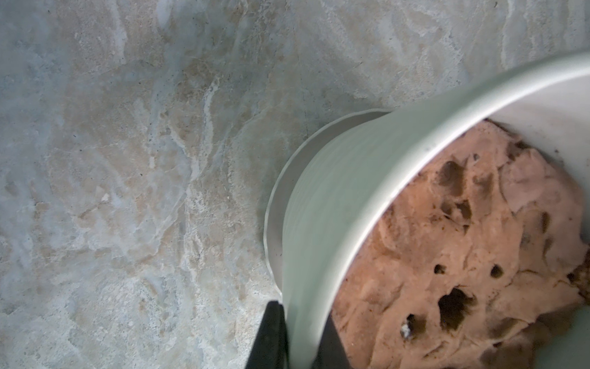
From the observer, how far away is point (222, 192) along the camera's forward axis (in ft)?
0.745

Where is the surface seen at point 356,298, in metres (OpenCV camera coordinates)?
(0.030, 0.052, 0.116)

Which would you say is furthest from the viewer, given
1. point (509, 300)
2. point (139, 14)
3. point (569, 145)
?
point (139, 14)

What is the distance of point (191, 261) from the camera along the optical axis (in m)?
0.235

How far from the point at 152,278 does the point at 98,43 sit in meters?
0.206

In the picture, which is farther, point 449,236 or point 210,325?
point 210,325

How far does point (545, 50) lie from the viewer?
22.8 cm

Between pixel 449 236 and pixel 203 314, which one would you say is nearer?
pixel 449 236

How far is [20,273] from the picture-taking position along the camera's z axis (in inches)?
8.92

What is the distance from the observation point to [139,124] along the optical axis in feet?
0.701

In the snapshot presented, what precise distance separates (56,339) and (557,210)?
15.91 inches

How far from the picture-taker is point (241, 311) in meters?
0.246

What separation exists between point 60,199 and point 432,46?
0.374m

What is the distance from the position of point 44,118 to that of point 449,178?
31.4 centimetres

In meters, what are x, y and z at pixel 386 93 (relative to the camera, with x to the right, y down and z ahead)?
(0.088, -0.082, 0.223)

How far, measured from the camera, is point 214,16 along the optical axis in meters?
0.204

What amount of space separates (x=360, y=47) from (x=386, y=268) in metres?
0.189

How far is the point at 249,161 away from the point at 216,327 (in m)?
0.164

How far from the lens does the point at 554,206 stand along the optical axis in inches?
4.28

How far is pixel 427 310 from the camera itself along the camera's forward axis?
0.118 m

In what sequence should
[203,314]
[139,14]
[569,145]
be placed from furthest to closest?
[203,314], [139,14], [569,145]

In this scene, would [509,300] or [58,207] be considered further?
[58,207]

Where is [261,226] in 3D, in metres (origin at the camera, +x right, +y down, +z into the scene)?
(-0.033, 0.039, 0.235)
